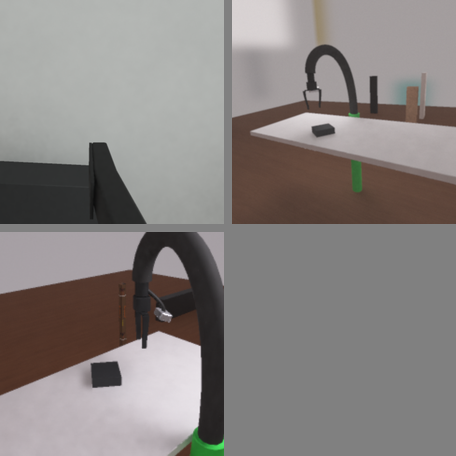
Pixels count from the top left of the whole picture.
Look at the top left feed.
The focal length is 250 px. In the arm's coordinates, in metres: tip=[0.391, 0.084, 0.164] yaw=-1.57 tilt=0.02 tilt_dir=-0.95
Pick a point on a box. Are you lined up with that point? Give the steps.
Box: at (39, 193)
Where the gripper would land: (47, 88)
Gap right in the picture ≈ -0.006 m
Gap up in the picture ≈ -0.093 m
Picture right, in the arm's axes = (cos(yaw), sin(yaw)) = (cos(-1.57), sin(-1.57)) = (0.001, -1.000)
Picture up, in the arm's axes = (-sin(yaw), cos(yaw)) = (1.000, 0.001)
Move = gap right · picture right + gap up · picture up = -0.006 · (0.001, -1.000) + (-0.093) · (1.000, 0.001) = (-0.093, 0.006) m
Goal = tip + move = (0.391, 0.084) + (-0.093, 0.006) = (0.298, 0.090) m
Distance to move = √((-0.093)² + 0.006²) = 0.093 m
Lined up (within 0.02 m)? 0.093 ≥ 0.02, so no
